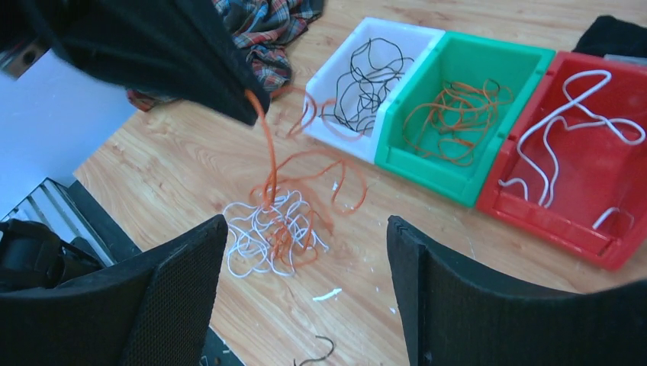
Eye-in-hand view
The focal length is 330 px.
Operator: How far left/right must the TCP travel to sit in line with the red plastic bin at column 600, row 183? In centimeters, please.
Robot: Probably 29.1 centimeters right.
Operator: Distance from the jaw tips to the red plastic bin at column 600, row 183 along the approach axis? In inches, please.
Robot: 5.2 inches or so.
